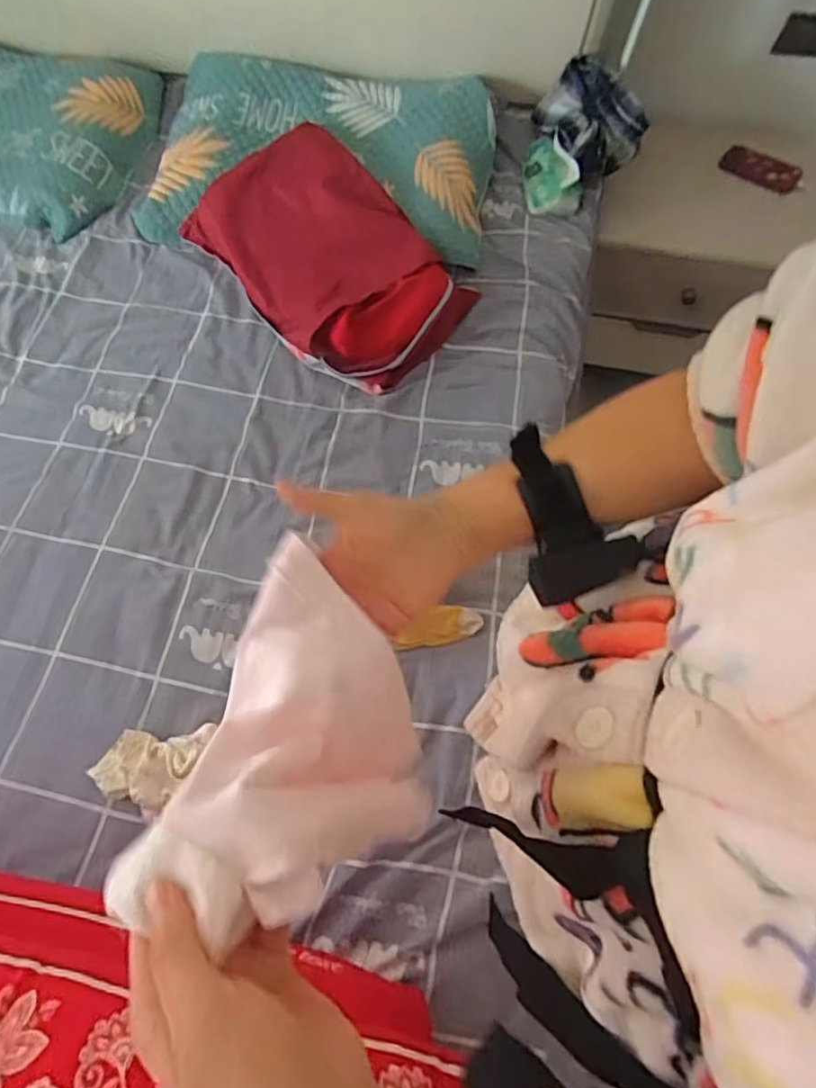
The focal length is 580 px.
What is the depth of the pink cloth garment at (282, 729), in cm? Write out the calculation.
Opposite edges: (313, 549), (120, 924)
True span ≈ 24.0 cm
Apparent span = √((313 - 120)² + (924 - 549)²) = 422 px
Distance = focal length · true span / apparent span = 580 · 24.0 / 422 = 33.0 cm
